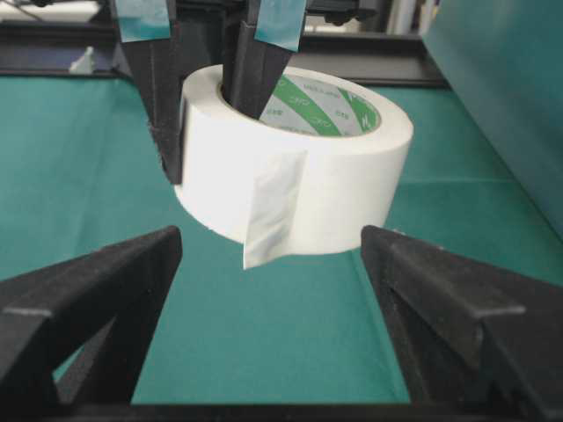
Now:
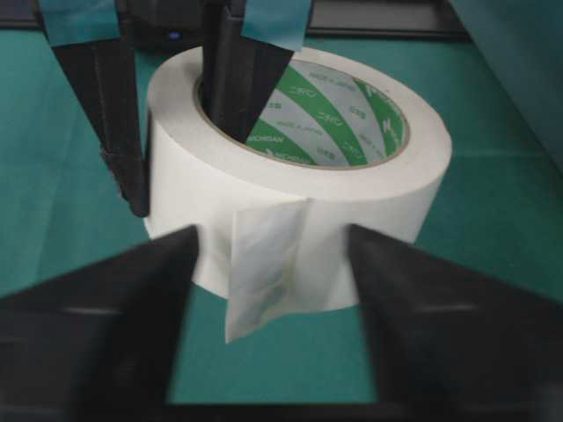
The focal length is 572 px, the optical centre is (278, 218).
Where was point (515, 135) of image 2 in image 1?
[489, 165]
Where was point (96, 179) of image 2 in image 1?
[119, 199]
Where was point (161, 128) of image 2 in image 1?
[194, 109]
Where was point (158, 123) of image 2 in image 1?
[192, 105]
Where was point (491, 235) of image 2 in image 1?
[466, 245]
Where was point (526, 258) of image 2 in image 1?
[497, 264]
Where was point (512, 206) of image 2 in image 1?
[485, 222]
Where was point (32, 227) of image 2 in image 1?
[65, 236]
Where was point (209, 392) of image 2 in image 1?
[220, 367]
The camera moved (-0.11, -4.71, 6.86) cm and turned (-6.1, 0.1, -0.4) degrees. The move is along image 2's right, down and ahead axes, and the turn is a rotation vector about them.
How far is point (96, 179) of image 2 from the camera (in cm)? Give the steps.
In image 1: (119, 199)
Lens distortion: small
Corrected for the turn = (119, 199) rotated by (6.1, -0.1, 0.4) degrees = (117, 136)
Shift in y = 136 − 179 = -43 px
Pixels from centre = 136 − 218 = -82 px
Depth = (focal length × move down − pixels from centre × move ahead) / shift = (572 × (-4.71) − (-82) × 6.86) / (-43) = (-2694.12 − (-562.52)) / (-43) = -2131.6 / (-43) = 49.6 cm
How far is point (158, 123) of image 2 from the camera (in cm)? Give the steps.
In image 1: (192, 105)
Lens distortion: small
Corrected for the turn = (192, 105) rotated by (6.1, -0.1, 0.4) degrees = (190, 39)
Shift in y = 39 − 123 = -84 px
Pixels from centre = 39 − 218 = -179 px
Depth = (focal length × move down − pixels from centre × move ahead) / shift = (572 × (-4.71) − (-179) × 6.86) / (-84) = (-2694.12 − (-1227.94)) / (-84) = -1466.18 / (-84) = 17.5 cm
